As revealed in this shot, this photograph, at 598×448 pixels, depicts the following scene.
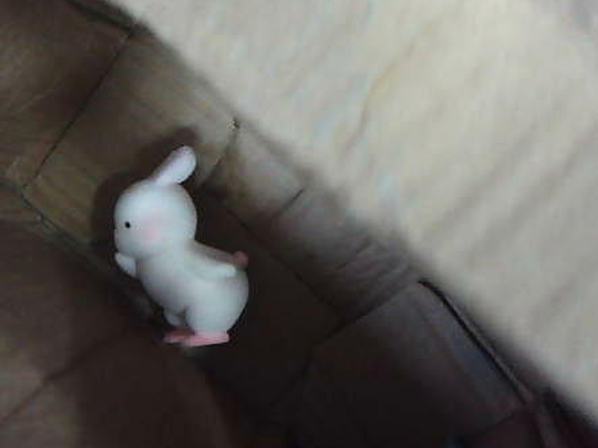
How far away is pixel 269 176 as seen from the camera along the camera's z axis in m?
0.231

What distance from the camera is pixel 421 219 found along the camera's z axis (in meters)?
0.094

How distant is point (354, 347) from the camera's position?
0.233 meters

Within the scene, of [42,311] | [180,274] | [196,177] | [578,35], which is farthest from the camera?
[196,177]

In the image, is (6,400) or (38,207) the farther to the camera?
(38,207)

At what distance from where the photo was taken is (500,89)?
0.302ft

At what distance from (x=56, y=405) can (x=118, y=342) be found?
0.049 m

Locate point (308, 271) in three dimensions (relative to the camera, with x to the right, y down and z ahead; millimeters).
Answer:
(4, 18, 237)

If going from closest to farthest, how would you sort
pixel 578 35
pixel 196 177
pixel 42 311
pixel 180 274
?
pixel 578 35 < pixel 42 311 < pixel 180 274 < pixel 196 177

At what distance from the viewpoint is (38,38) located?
186mm

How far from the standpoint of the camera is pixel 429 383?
0.740 ft

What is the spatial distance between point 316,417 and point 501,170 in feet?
0.535

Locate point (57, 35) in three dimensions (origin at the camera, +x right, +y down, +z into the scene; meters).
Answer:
(-0.078, -0.061, 0.193)

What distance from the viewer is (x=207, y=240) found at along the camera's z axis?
23.8 cm

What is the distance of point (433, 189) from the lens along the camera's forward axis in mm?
93

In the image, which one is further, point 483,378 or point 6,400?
point 483,378

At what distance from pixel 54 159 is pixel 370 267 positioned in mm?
129

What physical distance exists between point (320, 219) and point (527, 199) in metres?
0.143

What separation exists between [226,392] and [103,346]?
0.056m

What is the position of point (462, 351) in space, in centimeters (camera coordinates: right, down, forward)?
(5.8, 4.5, 22.3)

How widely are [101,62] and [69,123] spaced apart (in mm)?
28

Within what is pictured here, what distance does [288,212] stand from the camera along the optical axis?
0.233 metres

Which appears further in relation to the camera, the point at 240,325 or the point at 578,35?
the point at 240,325
